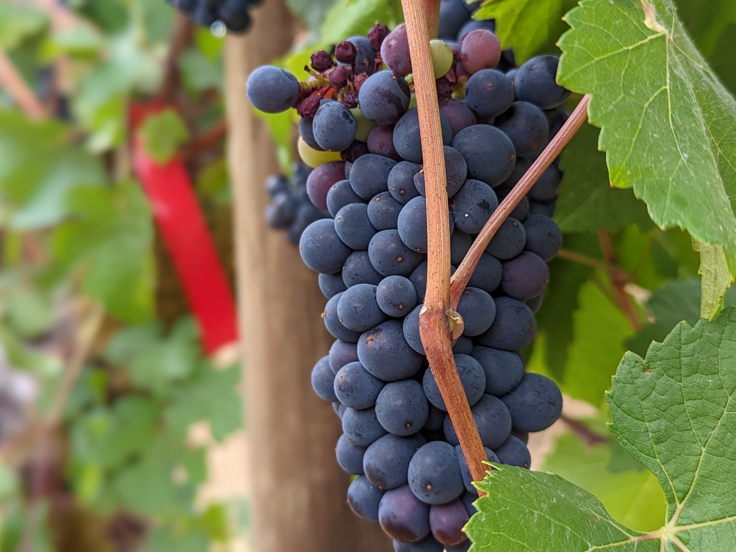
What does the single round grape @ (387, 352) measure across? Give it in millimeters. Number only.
14
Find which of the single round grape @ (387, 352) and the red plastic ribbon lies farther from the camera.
red plastic ribbon
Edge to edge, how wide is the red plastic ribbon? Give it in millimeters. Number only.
28
